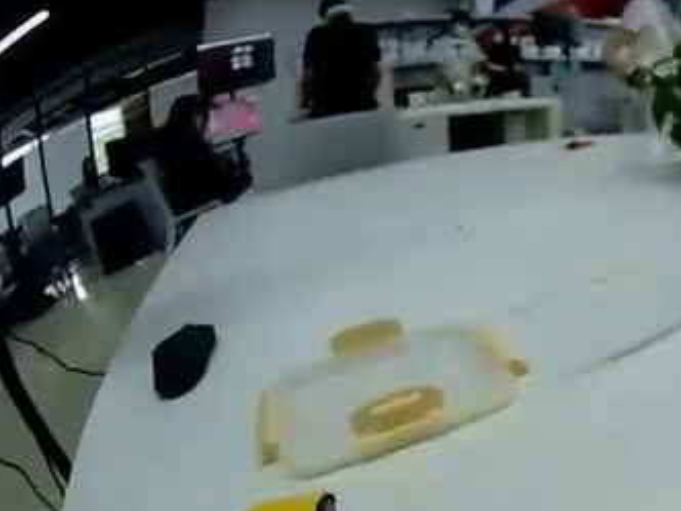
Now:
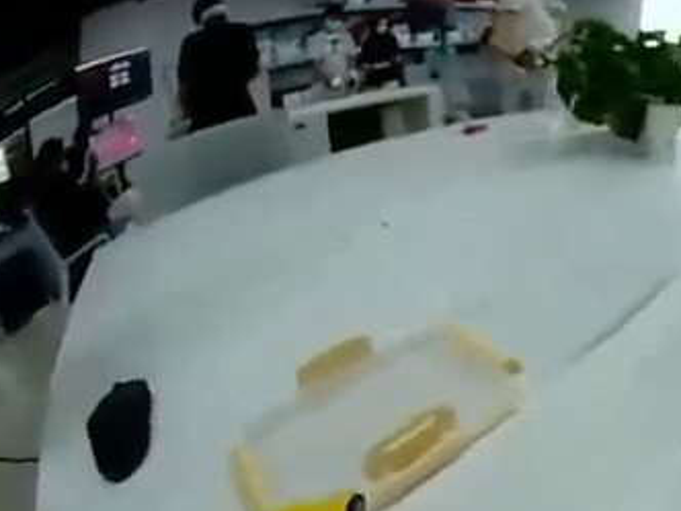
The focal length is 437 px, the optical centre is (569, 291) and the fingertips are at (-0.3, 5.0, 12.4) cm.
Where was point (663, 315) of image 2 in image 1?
out of view
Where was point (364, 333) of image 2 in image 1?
[395, 317]
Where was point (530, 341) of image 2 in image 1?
[551, 347]
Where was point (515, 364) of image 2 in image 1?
[521, 366]
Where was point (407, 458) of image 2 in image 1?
[390, 423]
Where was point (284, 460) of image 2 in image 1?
[304, 407]
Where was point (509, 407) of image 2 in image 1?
[505, 401]
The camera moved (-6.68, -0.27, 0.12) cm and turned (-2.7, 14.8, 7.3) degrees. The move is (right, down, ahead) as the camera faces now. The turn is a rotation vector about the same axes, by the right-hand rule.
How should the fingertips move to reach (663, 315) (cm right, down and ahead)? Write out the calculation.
Match in image 1: out of view, so can't triangulate
Estimated depth ≈ 36.3 cm
Right of the camera ≈ 8.0 cm
Down from the camera ≈ 2.0 cm
Offset = (right, down, depth) − fingertips = (8.0, 2.0, 36.3) − (-0.3, 5.0, 12.4) = (8.3, -3.0, 23.9) cm
Is that point where the fingertips would close? no
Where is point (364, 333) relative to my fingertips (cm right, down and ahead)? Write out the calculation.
Match in image 1: (395, 317)
Lens distortion: too large to triangulate
Estimated depth ≈ 32.6 cm
Right of the camera ≈ -16.7 cm
Down from the camera ≈ 3.4 cm
Offset = (right, down, depth) − fingertips = (-16.7, 3.4, 32.6) − (-0.3, 5.0, 12.4) = (-16.4, -1.6, 20.2) cm
Is that point where the fingertips would close? no
